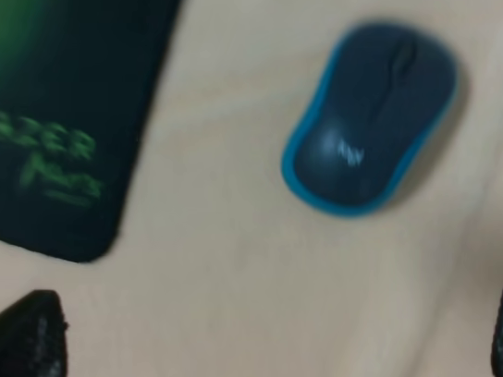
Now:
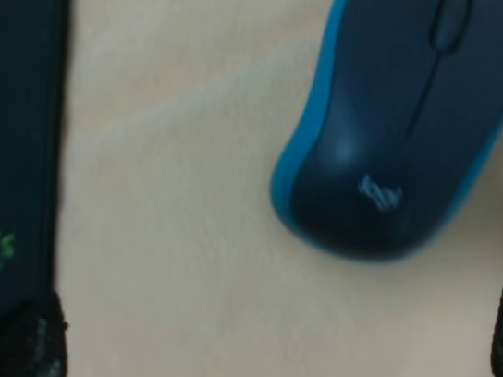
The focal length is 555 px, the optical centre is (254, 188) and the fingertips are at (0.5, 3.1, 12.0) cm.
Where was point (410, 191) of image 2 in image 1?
[370, 156]
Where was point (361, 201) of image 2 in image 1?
[338, 158]
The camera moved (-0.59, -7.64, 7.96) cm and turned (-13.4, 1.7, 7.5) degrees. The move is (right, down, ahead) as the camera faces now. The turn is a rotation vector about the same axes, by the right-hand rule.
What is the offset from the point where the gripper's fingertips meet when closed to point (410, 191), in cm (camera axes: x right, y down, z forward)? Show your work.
In image 1: (370, 156)
Lens distortion: small
Without the rotation = (370, 156) rotated by (13.4, -1.7, -7.5) degrees = (344, 8)
Shift in y = 8 - 191 = -183 px
Pixels from centre = 8 - 188 = -180 px
Depth = (focal length * move down - pixels from centre * move ahead) / shift = (555 * (-7.64) - (-180) * 7.96) / (-183) = (-4240.2 - (-1432.8)) / (-183) = -2807.4 / (-183) = 15.3 cm
Right of the camera = (x - centre x) * depth / focal length = (410 - 254) * 15.3 / 555 = 4.3 cm
Down from the camera = (y - centre y) * depth / focal length = (191 - 188) * 15.3 / 555 = 0.1 cm
Offset = (right, down, depth) - fingertips = (4.3, 0.1, 15.3) - (0.5, 3.1, 12.0) = (3.8, -3.0, 3.3) cm
Would the fingertips close on that exact spot? no
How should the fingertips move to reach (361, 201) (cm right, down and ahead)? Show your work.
In image 1: (338, 158)
Lens distortion: small
Without the rotation = (338, 158) rotated by (13.4, -1.7, -7.5) degrees = (311, 14)
Shift in y = 14 - 201 = -187 px
Pixels from centre = 14 - 188 = -174 px
Depth = (focal length * move down - pixels from centre * move ahead) / shift = (555 * (-7.64) - (-174) * 7.96) / (-187) = (-4240.2 - (-1385.04)) / (-187) = -2855.16 / (-187) = 15.3 cm
Right of the camera = (x - centre x) * depth / focal length = (361 - 254) * 15.3 / 555 = 2.9 cm
Down from the camera = (y - centre y) * depth / focal length = (201 - 188) * 15.3 / 555 = 0.4 cm
Offset = (right, down, depth) - fingertips = (2.9, 0.4, 15.3) - (0.5, 3.1, 12.0) = (2.4, -2.7, 3.3) cm
Would the fingertips close on that exact spot? no
